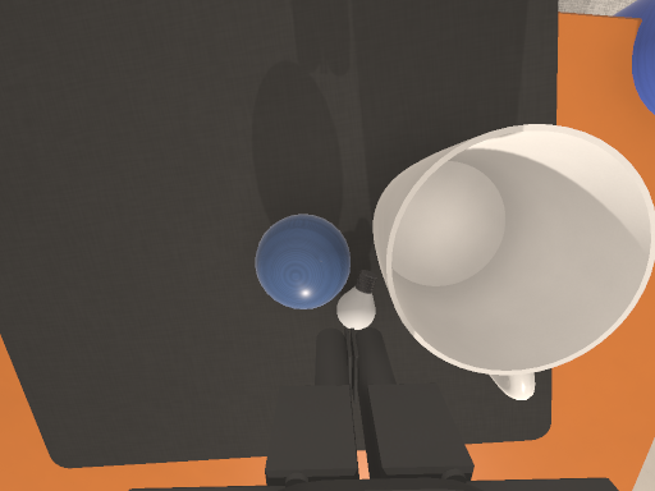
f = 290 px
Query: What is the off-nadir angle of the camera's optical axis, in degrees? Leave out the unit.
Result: 13
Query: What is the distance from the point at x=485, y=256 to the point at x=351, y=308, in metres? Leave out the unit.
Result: 0.096
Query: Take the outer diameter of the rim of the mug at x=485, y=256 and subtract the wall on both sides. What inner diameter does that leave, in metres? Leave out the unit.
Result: 0.089
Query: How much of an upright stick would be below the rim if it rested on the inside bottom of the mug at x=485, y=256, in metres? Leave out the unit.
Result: 0.087
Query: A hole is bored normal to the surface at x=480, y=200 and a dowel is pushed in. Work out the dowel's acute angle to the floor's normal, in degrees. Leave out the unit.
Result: 0
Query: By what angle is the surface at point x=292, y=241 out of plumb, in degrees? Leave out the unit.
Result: 52
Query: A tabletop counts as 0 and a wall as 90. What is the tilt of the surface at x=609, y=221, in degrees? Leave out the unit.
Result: 89
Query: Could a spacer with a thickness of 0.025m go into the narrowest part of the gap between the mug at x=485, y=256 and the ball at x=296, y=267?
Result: no
